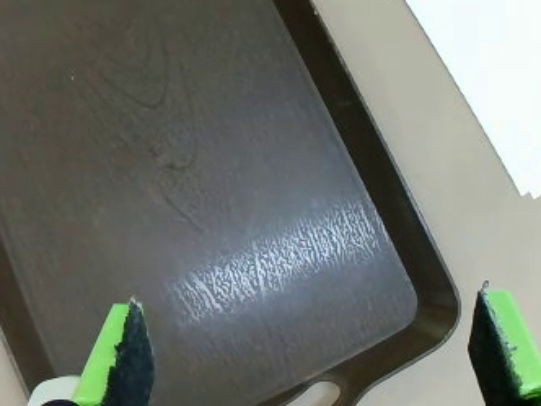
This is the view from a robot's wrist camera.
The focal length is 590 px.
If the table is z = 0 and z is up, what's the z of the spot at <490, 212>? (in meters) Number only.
0.00
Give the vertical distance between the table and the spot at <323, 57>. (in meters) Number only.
0.02
